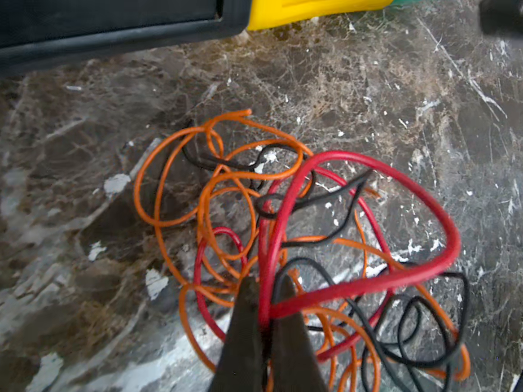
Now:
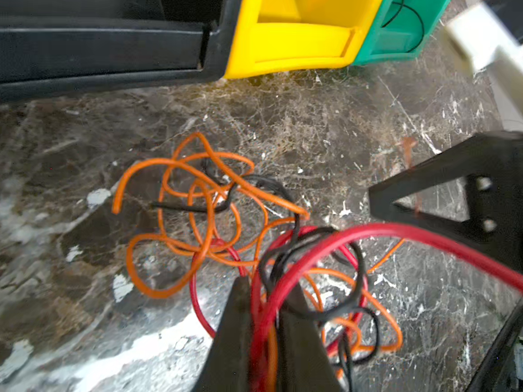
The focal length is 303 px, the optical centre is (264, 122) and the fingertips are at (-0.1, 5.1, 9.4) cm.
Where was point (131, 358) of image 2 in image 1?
[175, 359]
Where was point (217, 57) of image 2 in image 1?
[237, 2]
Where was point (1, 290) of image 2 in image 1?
[17, 300]
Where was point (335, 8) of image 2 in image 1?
out of view
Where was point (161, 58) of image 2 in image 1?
[170, 8]
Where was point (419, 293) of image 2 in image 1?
[478, 255]
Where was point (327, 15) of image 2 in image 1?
out of view
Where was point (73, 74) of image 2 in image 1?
[62, 35]
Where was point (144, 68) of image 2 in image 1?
[151, 23]
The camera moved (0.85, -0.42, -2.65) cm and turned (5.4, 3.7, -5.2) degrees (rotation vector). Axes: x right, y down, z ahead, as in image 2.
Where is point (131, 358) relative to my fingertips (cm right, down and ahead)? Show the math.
Same point in image 1: (175, 359)
Lens distortion: small
Corrected for the turn = (175, 359) rotated by (-5.4, -3.7, 5.2) degrees = (120, 404)
Parallax in y = 404 - 358 = 46 px
Pixels from centre = 404 - 122 = 282 px
Depth = (focal length * move down - pixels from centre * move ahead) / parallax = (303 * (-0.42) - 282 * (-2.65)) / 46 = (-127.26 - (-747.3)) / 46 = 620.04 / 46 = 13.5 cm
Right of the camera ≈ -5.9 cm
Down from the camera ≈ 9.9 cm
From the fingertips = (right, down, depth) - fingertips = (-5.9, 9.9, 13.5) - (-0.1, 5.1, 9.4) = (-5.8, 4.8, 4.1) cm
Is that point where the fingertips would close? no
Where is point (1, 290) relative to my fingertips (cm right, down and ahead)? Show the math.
Same point in image 1: (17, 300)
Lens distortion: small
Corrected for the turn = (17, 300) rotated by (-5.4, -3.7, 5.2) degrees = (-53, 326)
Parallax in x = -53 - 1 = -54 px
Pixels from centre = -53 - 264 = -317 px
Depth = (focal length * move right - pixels from centre * move ahead) / parallax = (303 * 0.85 - (-317) * (-2.65)) / (-54) = (257.55 - 840.05) / (-54) = -582.5 / (-54) = 10.8 cm
Right of the camera ≈ -9.4 cm
Down from the camera ≈ 5.6 cm
From the fingertips = (right, down, depth) - fingertips = (-9.4, 5.6, 10.8) - (-0.1, 5.1, 9.4) = (-9.3, 0.5, 1.4) cm
Is that point where the fingertips would close? no
